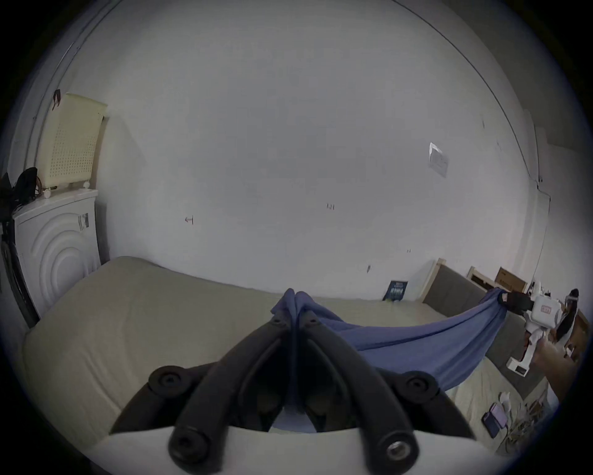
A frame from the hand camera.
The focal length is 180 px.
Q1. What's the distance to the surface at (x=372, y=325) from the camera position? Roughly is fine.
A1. It's roughly 72 cm from the lens.

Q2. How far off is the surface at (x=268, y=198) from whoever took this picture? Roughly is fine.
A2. About 75 cm.

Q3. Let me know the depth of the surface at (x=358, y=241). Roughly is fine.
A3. Roughly 88 cm from the viewpoint.

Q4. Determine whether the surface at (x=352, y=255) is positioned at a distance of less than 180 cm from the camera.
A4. yes

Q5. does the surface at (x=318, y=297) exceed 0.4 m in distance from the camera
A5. yes

